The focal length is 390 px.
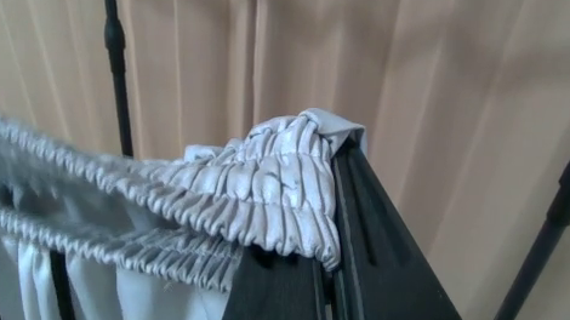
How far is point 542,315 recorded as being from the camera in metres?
0.841

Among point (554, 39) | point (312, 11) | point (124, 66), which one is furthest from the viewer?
point (124, 66)

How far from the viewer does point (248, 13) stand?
789 mm

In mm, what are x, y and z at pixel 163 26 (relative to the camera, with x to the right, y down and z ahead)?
(-280, -308, 909)

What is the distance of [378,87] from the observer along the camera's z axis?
28.97 inches

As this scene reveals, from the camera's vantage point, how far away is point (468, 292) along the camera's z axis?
885 mm

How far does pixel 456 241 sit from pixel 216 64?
25.46 inches

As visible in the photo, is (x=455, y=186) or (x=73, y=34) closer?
(x=455, y=186)

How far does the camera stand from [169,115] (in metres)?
1.041

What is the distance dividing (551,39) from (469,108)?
0.156m

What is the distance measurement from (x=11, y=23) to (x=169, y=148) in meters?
0.544

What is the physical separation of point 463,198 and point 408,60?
0.295 m

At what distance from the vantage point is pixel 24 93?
120.2cm

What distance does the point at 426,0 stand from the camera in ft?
2.134

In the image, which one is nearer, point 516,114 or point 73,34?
point 516,114

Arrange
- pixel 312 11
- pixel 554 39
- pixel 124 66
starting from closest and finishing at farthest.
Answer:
pixel 554 39 < pixel 312 11 < pixel 124 66

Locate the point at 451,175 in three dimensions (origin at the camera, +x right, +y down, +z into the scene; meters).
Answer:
(0.323, 0.030, 0.762)

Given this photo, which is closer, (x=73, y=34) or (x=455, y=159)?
(x=455, y=159)

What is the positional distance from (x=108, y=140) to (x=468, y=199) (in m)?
0.966

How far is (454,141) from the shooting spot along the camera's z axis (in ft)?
2.398

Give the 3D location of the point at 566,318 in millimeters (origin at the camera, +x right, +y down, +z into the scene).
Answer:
(597, 335, 820)

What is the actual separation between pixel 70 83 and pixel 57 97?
111 millimetres

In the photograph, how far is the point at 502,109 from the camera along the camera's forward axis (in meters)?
0.665
